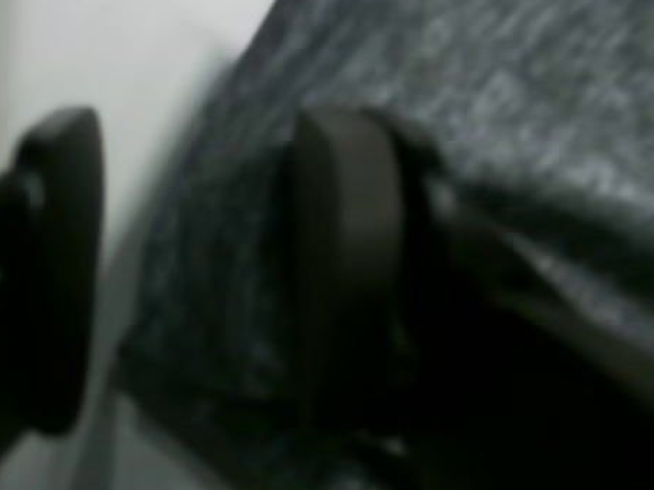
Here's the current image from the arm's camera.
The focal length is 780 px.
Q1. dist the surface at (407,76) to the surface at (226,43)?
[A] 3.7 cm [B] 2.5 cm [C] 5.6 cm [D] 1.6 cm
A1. [A]

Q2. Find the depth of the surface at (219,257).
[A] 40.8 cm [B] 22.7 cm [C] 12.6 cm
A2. [C]

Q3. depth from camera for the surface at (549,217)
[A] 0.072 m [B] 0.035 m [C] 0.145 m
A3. [C]

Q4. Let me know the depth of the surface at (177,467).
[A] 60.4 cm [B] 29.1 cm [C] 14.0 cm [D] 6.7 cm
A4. [C]

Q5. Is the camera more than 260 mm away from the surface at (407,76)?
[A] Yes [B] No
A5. [B]

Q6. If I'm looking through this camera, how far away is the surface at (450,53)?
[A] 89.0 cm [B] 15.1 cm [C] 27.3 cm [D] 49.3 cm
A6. [B]

